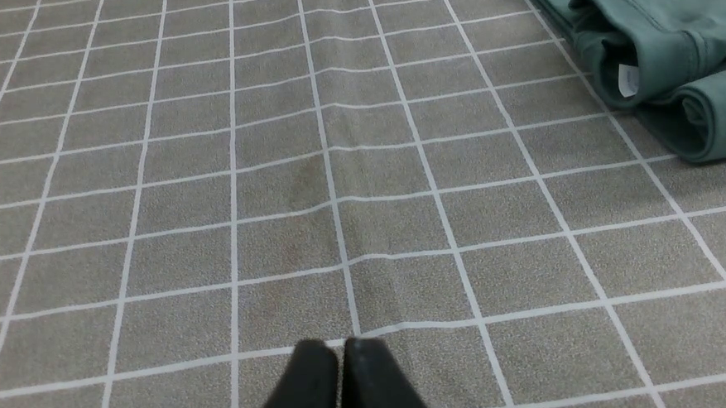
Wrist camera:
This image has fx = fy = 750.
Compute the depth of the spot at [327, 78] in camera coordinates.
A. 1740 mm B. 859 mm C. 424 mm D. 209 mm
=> C.
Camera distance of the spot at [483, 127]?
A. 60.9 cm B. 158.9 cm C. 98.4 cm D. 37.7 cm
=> D.
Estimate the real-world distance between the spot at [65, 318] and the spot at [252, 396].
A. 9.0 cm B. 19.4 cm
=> A.
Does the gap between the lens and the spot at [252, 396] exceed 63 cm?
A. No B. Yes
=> A.
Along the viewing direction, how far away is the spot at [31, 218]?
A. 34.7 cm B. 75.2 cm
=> A.
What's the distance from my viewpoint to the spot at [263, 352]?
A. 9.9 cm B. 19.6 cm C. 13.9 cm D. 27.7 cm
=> D.
